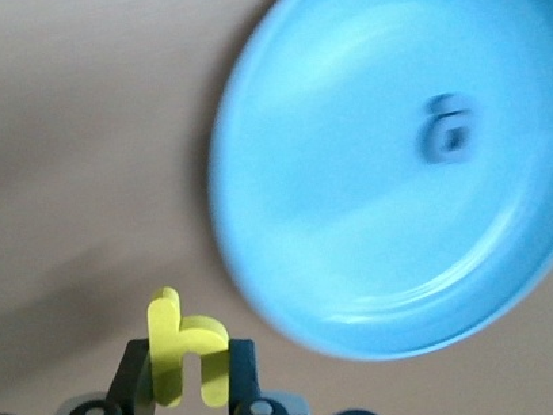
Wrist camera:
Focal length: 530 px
Compared with the small blue letter at (449, 128), is point (243, 197) farther from the camera?
Answer: Nope.
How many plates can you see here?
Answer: There is one plate.
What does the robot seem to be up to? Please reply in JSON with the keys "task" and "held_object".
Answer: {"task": "moving a letter, possibly to or from the plate", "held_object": "yellow letter that looks like an h"}
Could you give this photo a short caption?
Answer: Gripper holding a yellow letter near a plate
